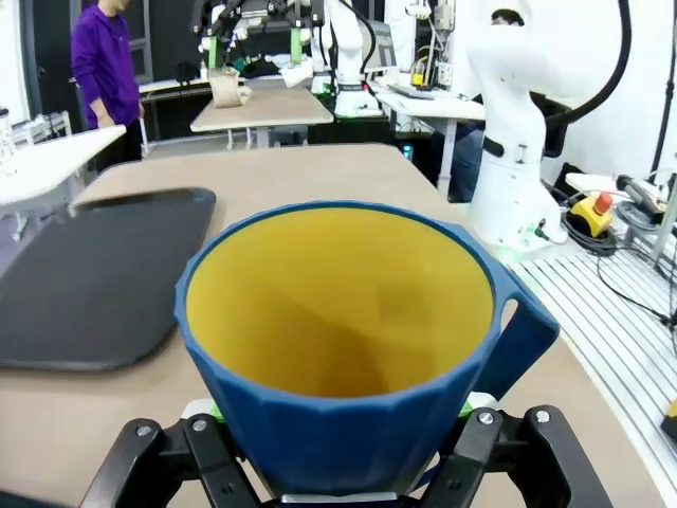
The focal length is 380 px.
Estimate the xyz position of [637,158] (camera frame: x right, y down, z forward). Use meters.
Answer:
(2.062, -0.707, 1.992)

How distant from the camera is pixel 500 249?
0.650 meters

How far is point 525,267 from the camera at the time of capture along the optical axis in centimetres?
61.3

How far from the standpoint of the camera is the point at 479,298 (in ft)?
0.309

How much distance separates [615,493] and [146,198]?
622 mm

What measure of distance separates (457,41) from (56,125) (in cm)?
451.5

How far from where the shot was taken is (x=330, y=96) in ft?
6.650

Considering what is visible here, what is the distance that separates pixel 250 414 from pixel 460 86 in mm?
4618

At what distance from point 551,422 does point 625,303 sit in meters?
0.633

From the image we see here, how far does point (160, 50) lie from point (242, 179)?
14.232ft

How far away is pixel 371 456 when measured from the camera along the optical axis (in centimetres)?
7.4

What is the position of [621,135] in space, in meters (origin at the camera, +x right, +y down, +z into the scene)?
(2.038, -0.898, 2.111)

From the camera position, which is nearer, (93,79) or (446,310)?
(446,310)

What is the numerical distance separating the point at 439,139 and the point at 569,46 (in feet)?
6.433

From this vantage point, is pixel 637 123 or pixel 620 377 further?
pixel 637 123

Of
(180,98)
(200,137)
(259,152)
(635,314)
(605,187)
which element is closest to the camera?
(635,314)

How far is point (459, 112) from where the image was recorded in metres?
1.709

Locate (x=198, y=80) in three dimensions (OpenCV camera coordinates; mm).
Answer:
(-1449, -1861, 3482)

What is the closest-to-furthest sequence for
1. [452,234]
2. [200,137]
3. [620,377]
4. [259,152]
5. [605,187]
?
[452,234] → [620,377] → [259,152] → [605,187] → [200,137]

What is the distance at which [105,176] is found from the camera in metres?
0.641

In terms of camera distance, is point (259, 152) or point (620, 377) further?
point (259, 152)

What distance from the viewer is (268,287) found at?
121 millimetres

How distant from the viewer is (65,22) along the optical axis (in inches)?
120.34
